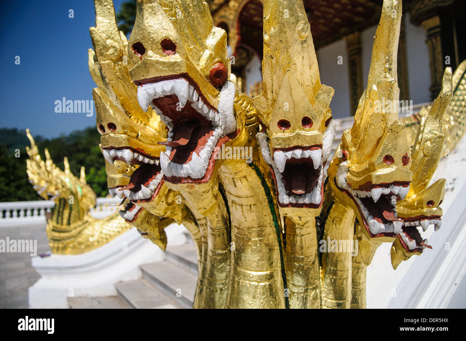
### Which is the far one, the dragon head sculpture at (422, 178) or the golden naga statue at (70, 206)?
the golden naga statue

